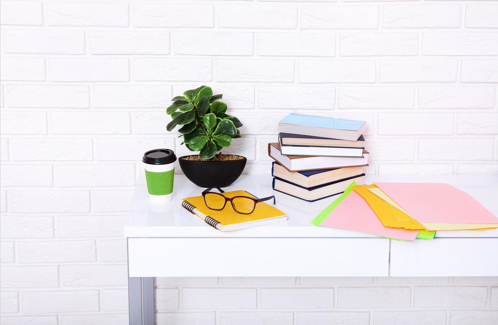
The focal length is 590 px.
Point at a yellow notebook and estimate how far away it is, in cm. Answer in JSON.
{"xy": [232, 216], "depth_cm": 132.6}
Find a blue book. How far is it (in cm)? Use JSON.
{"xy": [315, 175], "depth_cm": 146.7}
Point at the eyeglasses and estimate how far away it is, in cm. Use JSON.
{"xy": [234, 201], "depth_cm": 142.0}
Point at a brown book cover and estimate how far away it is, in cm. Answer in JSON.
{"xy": [301, 157], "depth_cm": 149.1}
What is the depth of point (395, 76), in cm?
168.9
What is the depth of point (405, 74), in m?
1.688
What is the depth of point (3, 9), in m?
1.616
